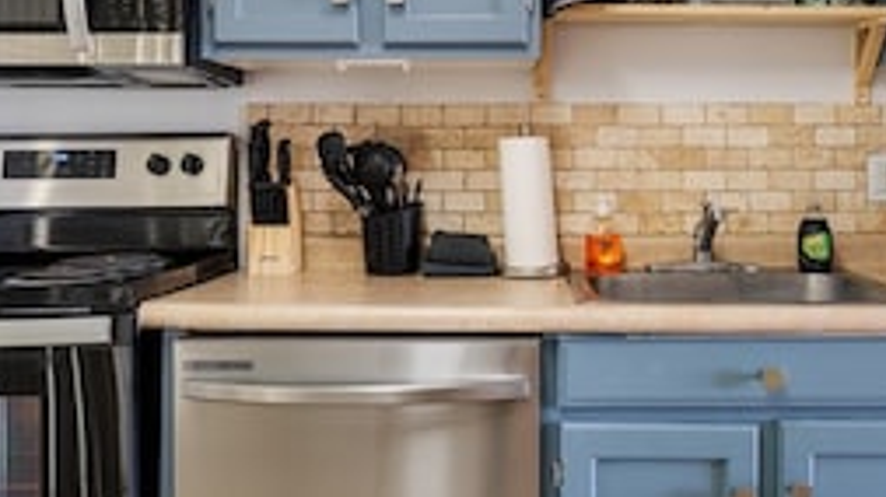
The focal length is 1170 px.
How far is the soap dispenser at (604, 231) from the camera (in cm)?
257.4
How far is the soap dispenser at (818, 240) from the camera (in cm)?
255.9
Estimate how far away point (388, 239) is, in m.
2.494
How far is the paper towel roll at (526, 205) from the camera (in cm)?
245.3
